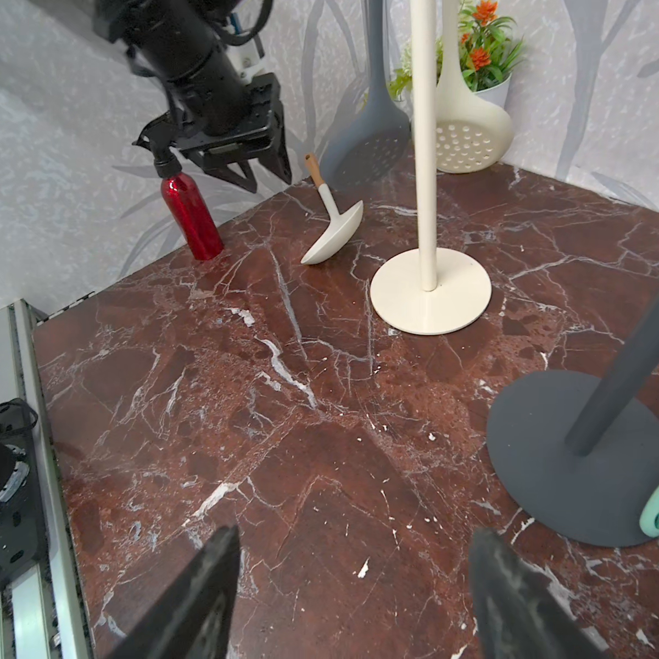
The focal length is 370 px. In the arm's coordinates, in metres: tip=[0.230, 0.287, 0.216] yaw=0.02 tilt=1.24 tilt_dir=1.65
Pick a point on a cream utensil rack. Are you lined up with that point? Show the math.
Cream utensil rack: at (424, 143)
Spot straight below the gripper: (402, 650)
Gap right in the image ≈ 0.057 m
Gap up in the image ≈ 0.306 m
Image right, in the arm's axes = (cos(yaw), sin(yaw)) = (cos(0.02), sin(0.02)) = (1.000, 0.020)
Image up, in the arm's axes = (-sin(yaw), cos(yaw)) = (-0.020, 1.000)
Move = gap right × image right + gap up × image up = 0.057 × (1.000, 0.020) + 0.306 × (-0.020, 1.000) = (0.051, 0.307) m
New position = tip + move = (0.230, 0.287) + (0.051, 0.307) = (0.281, 0.594) m
Length of the move = √(0.051² + 0.307²) = 0.311 m
Lined up (within 0.02 m)? 0.311 ≥ 0.02, so no
